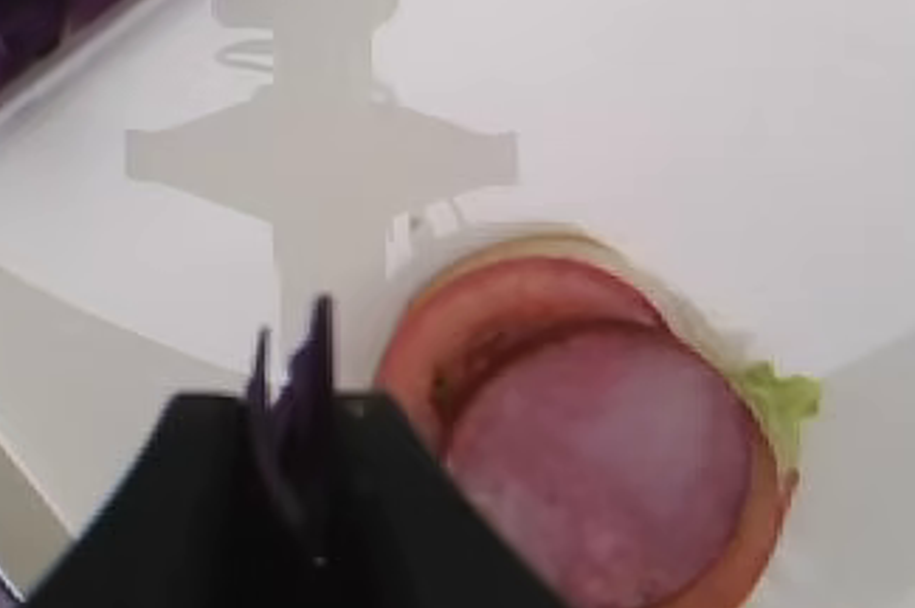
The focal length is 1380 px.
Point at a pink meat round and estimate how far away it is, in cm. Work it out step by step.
Location: (601, 451)
Edges: (516, 361), (713, 558)
Size in the image = √((713 − 516)² + (558 − 361)²) = 279 px
True size ≈ 5.7 cm
Depth = focal length × true size ÷ size in the image = 1380 × 5.7 ÷ 279 = 28.2 cm
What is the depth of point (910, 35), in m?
0.298
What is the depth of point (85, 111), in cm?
30.6
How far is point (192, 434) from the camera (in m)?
0.107
